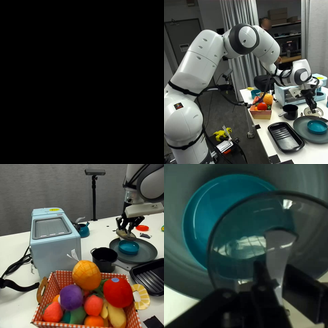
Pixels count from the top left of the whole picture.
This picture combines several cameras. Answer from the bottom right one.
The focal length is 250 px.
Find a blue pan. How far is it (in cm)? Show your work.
Position in the image: (208, 207)
Endpoints: (186, 246), (248, 175)
Apparent span = sqrt((248 - 186)^2 + (246 - 175)^2) = 94 px
Physical span ≈ 9.7 cm
Depth = focal length * physical span / apparent span = 250 * 9.7 / 94 = 25.8 cm
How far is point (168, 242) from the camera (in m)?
0.302
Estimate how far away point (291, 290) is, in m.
0.145
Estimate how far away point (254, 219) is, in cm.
17.4
